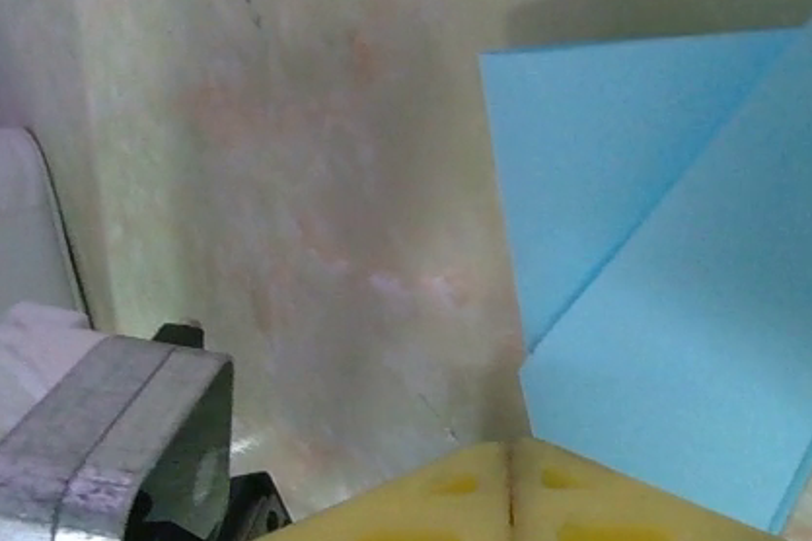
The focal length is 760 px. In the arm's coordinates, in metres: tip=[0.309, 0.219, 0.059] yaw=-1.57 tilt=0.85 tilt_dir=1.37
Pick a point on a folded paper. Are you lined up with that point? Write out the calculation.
Folded paper: pixel (764, 261)
Spot straight below the gripper: (705, 360)
Gap right in the picture ~ 0.008 m
Gap up in the picture ~ 0.019 m
Picture right, in the arm's axes = (cos(yaw), sin(yaw)) = (cos(-1.57), sin(-1.57)) = (0.001, -1.000)
Picture up, in the arm's axes = (-sin(yaw), cos(yaw)) = (1.000, 0.001)
Move = gap right * picture right + gap up * picture up = 0.008 * (0.001, -1.000) + 0.019 * (1.000, 0.001) = (0.019, -0.008) m
Goal = tip + move = (0.309, 0.219) + (0.019, -0.008) = (0.328, 0.211) m
Length of the move = sqrt(0.019**2 + (-0.008)**2) = 0.021 m
Lined up (within 0.02 m)? 0.021 >= 0.02, so no
